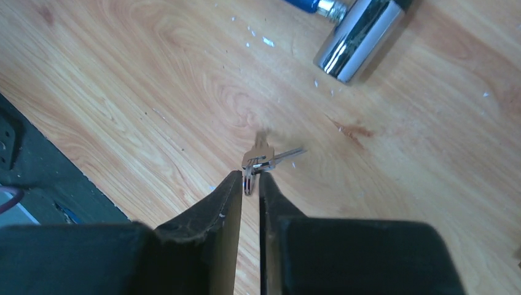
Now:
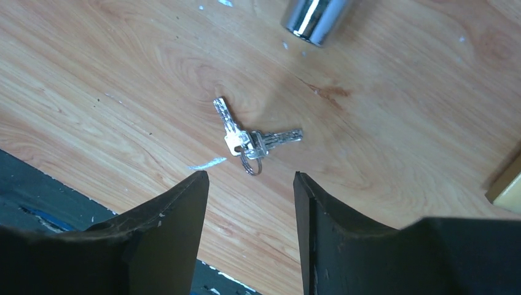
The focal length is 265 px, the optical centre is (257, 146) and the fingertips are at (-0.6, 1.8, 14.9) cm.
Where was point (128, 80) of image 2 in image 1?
[175, 99]
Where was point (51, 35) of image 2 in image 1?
[123, 56]
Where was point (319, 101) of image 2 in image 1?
[342, 138]
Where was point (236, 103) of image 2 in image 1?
[264, 131]
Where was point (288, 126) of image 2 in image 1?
[310, 159]
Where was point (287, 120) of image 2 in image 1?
[310, 153]
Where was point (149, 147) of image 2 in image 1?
[178, 162]
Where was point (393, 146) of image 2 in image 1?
[414, 194]
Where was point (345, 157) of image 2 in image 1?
[363, 199]
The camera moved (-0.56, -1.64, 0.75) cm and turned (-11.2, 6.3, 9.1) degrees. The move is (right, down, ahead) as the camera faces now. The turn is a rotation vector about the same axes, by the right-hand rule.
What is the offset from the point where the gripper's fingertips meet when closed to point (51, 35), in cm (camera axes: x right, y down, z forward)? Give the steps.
Match in image 1: (123, 56)
Lens distortion: small
Corrected for the turn = (123, 56) rotated by (11.2, -6.3, -9.1) degrees = (50, 14)
Shift in y = 14 - 35 = -21 px
Pixels from centre = 14 - 146 = -132 px
Depth = (focal length * move down - pixels from centre * move ahead) / shift = (265 * (-1.64) - (-132) * 0.75) / (-21) = (-434.6 - (-99)) / (-21) = -335.6 / (-21) = 16.0 cm
Right of the camera: about -12.7 cm
Down from the camera: about -6.8 cm
From the fingertips = (right, down, depth) - fingertips = (-12.7, -6.8, 16.0) - (-0.6, 1.8, 14.9) = (-12.1, -8.6, 1.1) cm
Between the fingers? no
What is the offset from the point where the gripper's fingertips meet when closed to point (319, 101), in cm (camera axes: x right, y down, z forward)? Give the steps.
Match in image 1: (342, 138)
Lens distortion: small
Corrected for the turn = (342, 138) rotated by (11.2, -6.3, -9.1) degrees = (306, 75)
Shift in y = 75 - 101 = -26 px
Pixels from centre = 75 - 146 = -71 px
Depth = (focal length * move down - pixels from centre * move ahead) / shift = (265 * (-1.64) - (-71) * 0.75) / (-26) = (-434.6 - (-53.25)) / (-26) = -381.35 / (-26) = 14.7 cm
Right of the camera = (x - centre x) * depth / focal length = (319 - 257) * 14.7 / 265 = 3.4 cm
Down from the camera = (y - centre y) * depth / focal length = (101 - 146) * 14.7 / 265 = -2.5 cm
From the fingertips = (right, down, depth) - fingertips = (3.4, -2.5, 14.7) - (-0.6, 1.8, 14.9) = (4.0, -4.3, -0.2) cm
Between the fingers? no
